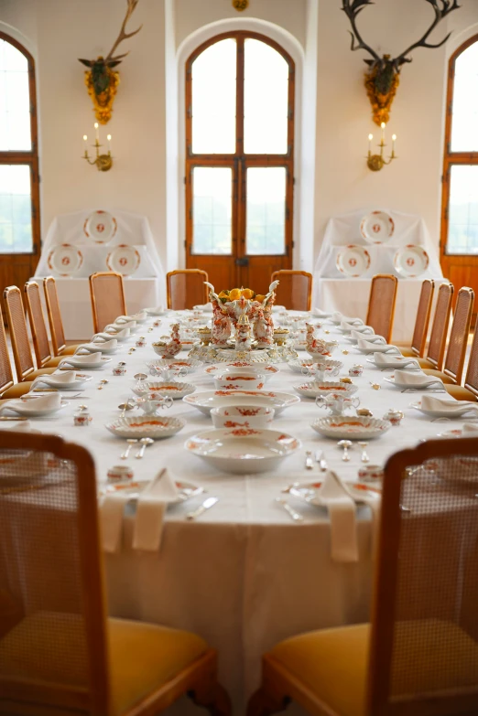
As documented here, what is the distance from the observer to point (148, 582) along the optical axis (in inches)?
59.4

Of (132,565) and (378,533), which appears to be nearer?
(378,533)

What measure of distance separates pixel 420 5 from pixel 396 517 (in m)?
7.44

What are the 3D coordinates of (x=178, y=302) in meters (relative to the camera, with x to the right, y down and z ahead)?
(-0.48, -0.44, 5.98)

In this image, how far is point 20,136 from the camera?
848 centimetres

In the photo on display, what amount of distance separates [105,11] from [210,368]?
576 centimetres

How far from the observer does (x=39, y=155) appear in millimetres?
8219

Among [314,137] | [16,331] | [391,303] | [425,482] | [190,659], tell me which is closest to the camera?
[425,482]

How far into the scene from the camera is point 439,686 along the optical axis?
1.30m

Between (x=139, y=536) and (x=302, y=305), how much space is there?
4.64 metres

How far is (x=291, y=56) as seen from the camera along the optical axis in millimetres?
8383

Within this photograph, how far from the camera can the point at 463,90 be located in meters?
8.40

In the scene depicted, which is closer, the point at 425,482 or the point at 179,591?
the point at 425,482

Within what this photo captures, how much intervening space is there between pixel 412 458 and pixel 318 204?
694cm

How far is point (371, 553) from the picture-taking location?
4.83ft

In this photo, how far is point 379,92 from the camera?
7480 mm

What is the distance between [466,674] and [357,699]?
0.63 feet

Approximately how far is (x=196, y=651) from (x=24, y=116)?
7999 mm

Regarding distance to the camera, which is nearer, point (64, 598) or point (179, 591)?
point (64, 598)

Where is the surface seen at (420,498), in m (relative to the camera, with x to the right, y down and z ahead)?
(0.28, 0.22, 1.20)

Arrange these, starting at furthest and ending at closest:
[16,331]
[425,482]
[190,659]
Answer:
1. [16,331]
2. [190,659]
3. [425,482]

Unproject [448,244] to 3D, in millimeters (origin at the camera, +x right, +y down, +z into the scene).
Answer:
(2364, -1283, 8625)

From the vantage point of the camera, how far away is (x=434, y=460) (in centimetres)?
124
